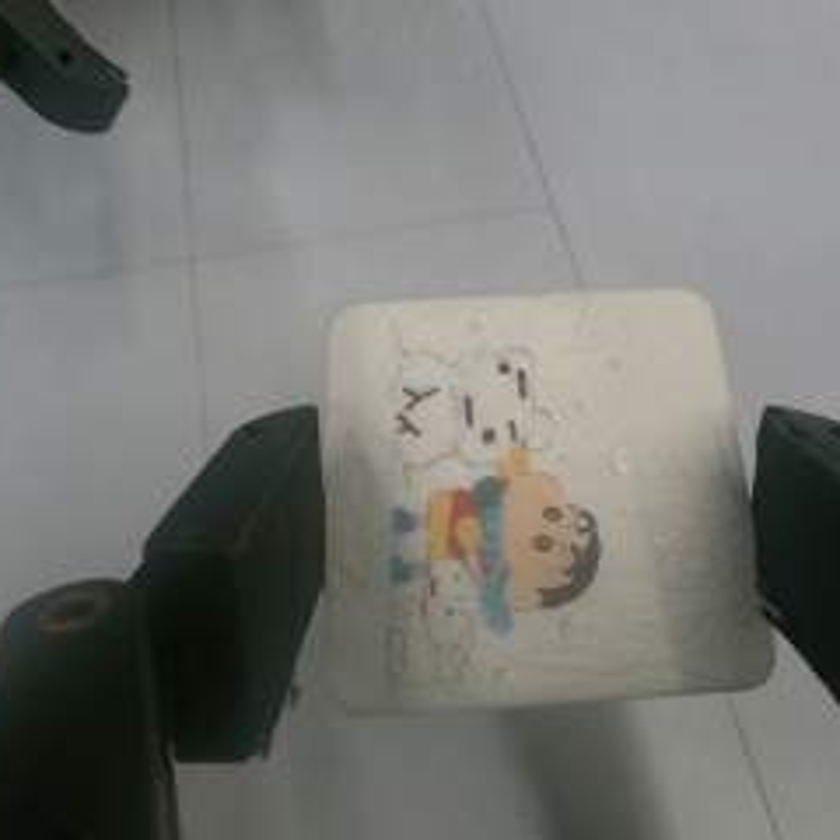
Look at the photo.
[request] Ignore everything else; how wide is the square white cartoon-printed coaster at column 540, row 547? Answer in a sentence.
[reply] Side to side, the width of the square white cartoon-printed coaster at column 540, row 547 is about 0.049 metres.
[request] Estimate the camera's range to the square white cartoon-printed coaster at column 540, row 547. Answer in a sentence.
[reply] The square white cartoon-printed coaster at column 540, row 547 is at a depth of 0.086 metres.
